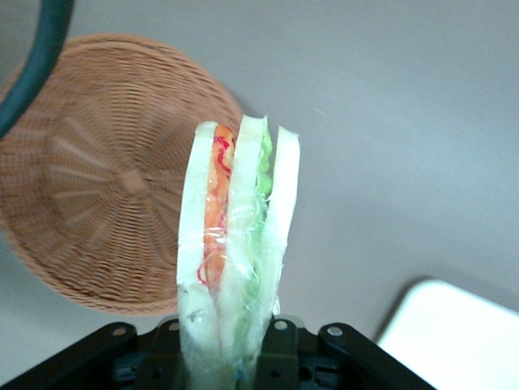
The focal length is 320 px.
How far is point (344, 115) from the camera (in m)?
0.35
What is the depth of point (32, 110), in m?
0.33
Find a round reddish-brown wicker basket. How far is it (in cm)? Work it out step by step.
Position in the image: (97, 179)
Endpoints: (63, 294), (152, 41)
Size in the image = √((152 − 63)² + (294 − 41)²) = 268 px
True size ≈ 28.5 cm
Distance from the camera = focal length × true size ÷ size in the image = 320 × 28.5 ÷ 268 = 34.0 cm
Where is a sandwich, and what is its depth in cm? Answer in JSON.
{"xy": [235, 244], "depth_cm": 11.0}
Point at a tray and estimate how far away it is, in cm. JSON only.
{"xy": [454, 333], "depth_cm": 39.1}
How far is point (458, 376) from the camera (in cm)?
40.4
